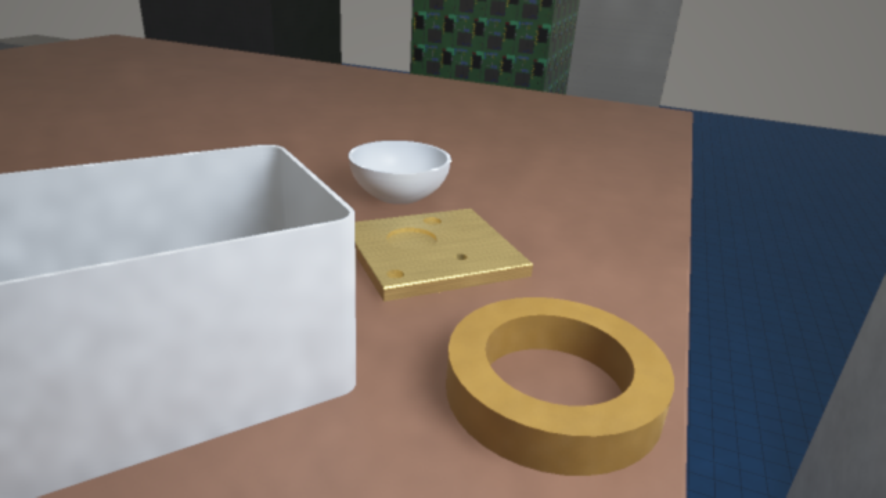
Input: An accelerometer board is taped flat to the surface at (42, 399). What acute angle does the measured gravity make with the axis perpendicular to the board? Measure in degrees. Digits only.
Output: 90
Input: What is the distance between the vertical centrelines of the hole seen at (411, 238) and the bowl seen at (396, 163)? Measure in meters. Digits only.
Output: 0.111
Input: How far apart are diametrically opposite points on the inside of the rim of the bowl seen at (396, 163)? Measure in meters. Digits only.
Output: 0.085
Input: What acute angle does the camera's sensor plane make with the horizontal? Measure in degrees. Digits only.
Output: 63
